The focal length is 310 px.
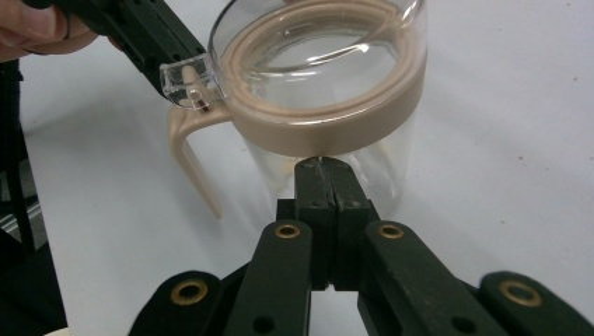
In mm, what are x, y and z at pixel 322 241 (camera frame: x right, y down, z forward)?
(7, 19, 77)

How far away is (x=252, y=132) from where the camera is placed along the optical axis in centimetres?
10.4

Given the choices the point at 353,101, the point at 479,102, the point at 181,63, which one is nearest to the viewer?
the point at 353,101

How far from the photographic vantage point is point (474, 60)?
225 millimetres

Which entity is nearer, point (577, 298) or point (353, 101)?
point (353, 101)

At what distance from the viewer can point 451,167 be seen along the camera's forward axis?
179mm

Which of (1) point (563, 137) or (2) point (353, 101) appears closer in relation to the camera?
(2) point (353, 101)

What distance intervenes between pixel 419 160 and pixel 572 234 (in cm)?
7.9

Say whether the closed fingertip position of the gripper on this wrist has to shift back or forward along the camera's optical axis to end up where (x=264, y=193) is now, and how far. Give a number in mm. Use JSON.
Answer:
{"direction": "forward", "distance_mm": 83}

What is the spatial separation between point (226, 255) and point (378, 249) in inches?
5.15

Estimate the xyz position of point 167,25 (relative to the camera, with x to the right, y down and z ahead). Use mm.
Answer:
(-52, -57, 121)

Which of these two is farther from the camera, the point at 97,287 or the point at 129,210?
the point at 129,210

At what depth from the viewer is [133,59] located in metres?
0.12

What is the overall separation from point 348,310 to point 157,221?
13.1 cm

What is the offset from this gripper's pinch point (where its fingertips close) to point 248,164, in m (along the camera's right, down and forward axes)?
(-0.042, -0.009, 0.098)

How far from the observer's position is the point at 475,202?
6.48 inches

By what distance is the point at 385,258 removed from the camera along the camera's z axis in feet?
0.20

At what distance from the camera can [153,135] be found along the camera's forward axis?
0.813 ft

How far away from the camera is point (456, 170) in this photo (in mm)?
178

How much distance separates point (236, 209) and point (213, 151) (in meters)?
0.05

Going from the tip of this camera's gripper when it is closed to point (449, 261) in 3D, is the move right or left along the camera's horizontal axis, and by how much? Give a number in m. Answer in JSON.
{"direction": "right", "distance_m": 0.067}

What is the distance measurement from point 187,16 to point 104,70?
10.9 centimetres

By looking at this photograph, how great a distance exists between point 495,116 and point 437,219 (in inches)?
3.32

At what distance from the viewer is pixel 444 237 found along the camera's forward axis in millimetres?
158

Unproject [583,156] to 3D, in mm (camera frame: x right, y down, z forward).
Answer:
(158, -6, 167)

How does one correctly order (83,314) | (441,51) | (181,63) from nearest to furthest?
(181,63), (83,314), (441,51)

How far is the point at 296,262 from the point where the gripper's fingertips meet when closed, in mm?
55
